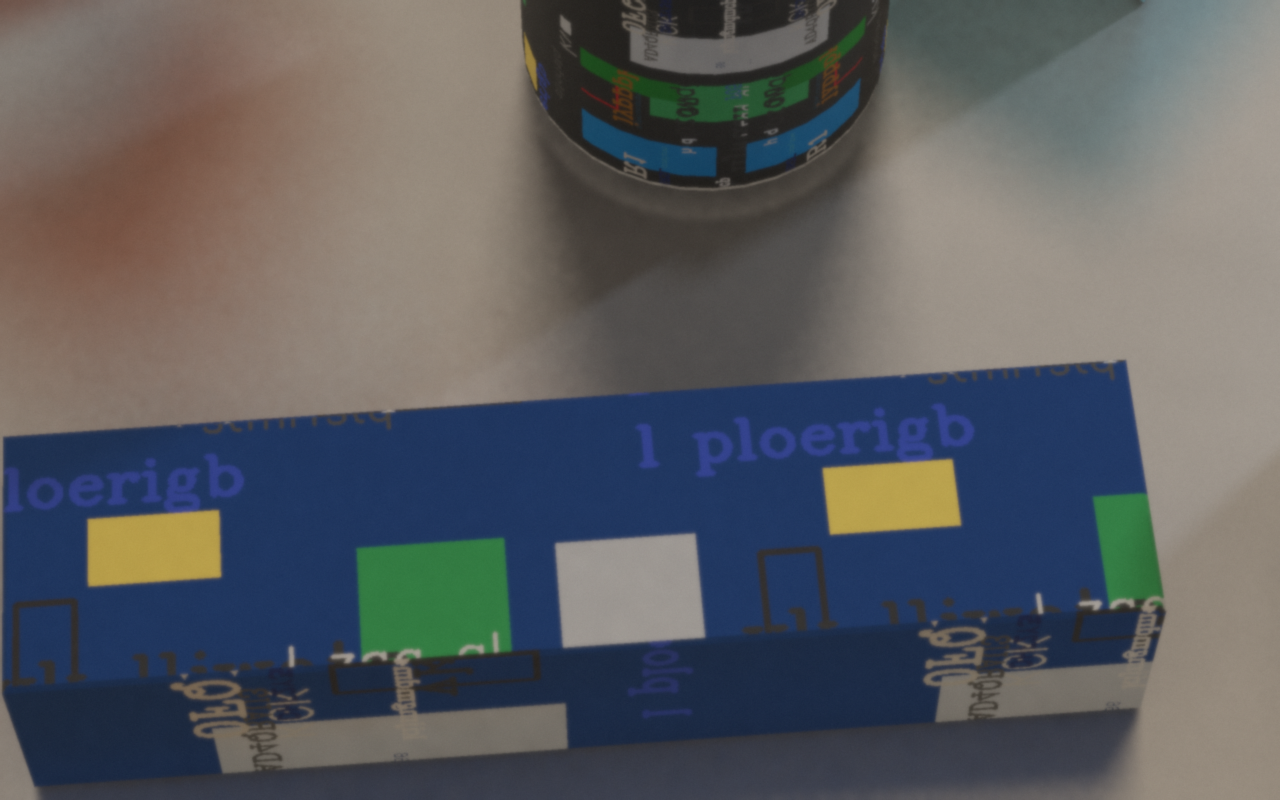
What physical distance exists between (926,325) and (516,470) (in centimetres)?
9.4

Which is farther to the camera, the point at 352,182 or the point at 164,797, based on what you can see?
the point at 352,182

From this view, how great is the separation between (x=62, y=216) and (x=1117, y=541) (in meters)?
0.20

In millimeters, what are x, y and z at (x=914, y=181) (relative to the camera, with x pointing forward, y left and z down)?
(692, -49, -39)

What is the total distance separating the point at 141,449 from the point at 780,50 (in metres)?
0.13

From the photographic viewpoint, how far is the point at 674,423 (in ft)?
2.05

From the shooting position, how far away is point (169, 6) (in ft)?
2.33

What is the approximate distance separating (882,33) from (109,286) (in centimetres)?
14.4

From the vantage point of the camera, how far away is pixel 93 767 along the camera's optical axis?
2.064 feet

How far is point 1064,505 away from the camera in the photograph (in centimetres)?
61.7

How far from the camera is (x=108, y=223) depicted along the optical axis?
2.257 feet

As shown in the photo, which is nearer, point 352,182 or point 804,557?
point 804,557

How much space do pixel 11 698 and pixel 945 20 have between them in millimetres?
221

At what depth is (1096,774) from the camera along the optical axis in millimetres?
635

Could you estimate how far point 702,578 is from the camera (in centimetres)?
61.1

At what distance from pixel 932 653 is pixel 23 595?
0.14 metres

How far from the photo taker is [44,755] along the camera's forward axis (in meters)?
0.62

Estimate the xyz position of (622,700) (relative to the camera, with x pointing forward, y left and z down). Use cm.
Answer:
(62.2, 0.3, 4.9)

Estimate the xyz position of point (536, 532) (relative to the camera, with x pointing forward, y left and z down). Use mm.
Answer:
(615, 17, 21)

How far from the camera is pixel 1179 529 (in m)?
0.66
